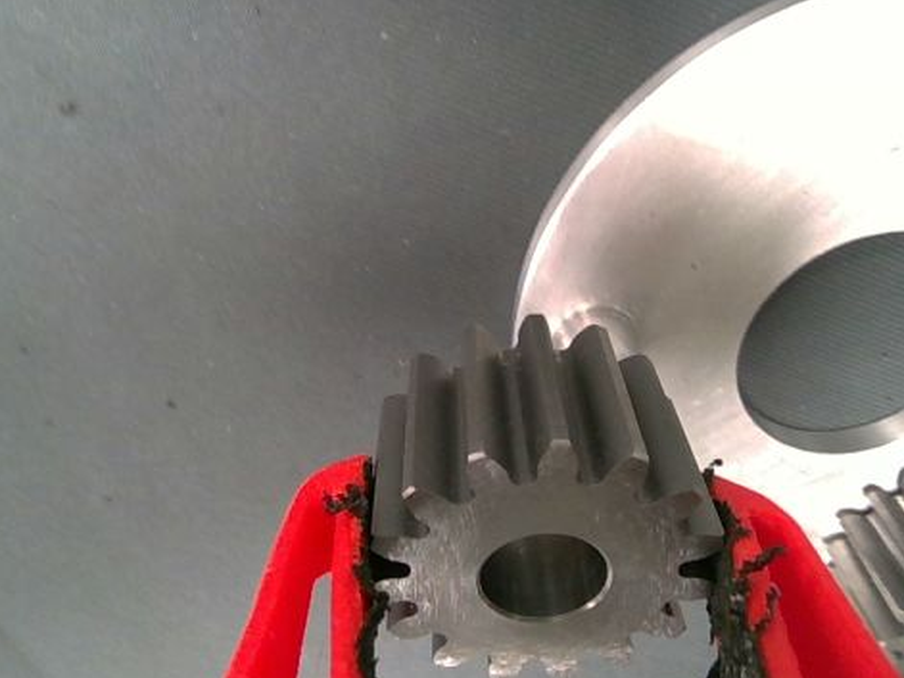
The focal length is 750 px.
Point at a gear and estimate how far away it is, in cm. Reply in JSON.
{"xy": [542, 502], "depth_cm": 7.9}
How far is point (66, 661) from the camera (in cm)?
20.6
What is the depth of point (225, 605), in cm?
19.6
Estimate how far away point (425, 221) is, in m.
0.142
